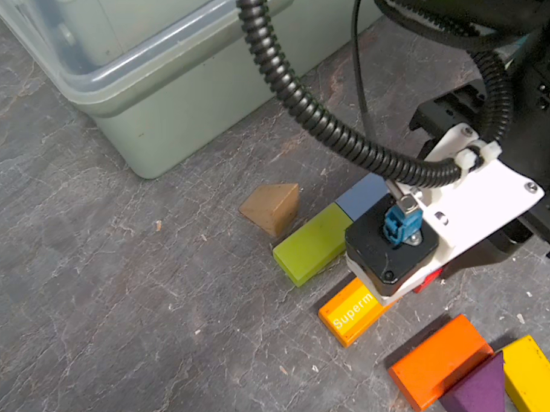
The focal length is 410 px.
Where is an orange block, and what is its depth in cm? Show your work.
Location: (438, 362)
Edges: (402, 393), (477, 332)
Apparent size = sqrt((477 - 402)**2 + (393 - 332)**2) = 97 px
Physical size ~ 6.2 cm
Depth = focal length * physical size / apparent size = 410 * 6.2 / 97 = 26.2 cm
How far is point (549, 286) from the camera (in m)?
0.29
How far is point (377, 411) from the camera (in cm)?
26.2
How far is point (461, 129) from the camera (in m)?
0.19
